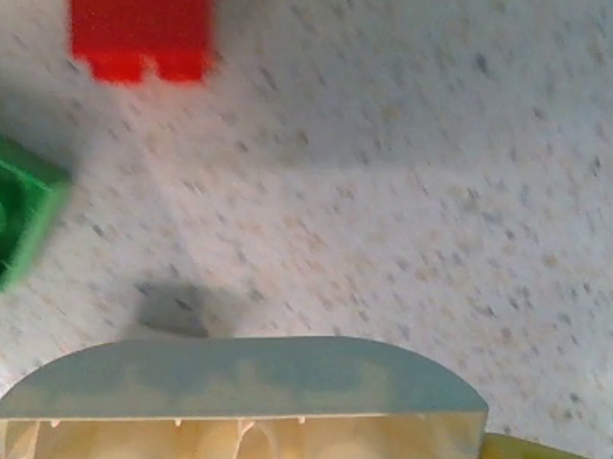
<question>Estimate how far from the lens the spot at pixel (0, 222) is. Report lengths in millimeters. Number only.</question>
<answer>154</answer>
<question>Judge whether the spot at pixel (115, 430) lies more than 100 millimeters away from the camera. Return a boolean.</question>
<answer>False</answer>
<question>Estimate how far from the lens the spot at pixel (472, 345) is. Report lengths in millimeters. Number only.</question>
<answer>191</answer>
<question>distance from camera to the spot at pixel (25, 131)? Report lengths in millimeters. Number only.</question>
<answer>171</answer>
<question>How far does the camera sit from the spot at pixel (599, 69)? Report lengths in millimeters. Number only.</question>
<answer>178</answer>
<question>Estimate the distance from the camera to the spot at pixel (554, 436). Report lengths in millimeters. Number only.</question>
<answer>198</answer>
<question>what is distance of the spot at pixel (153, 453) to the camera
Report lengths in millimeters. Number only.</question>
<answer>82</answer>
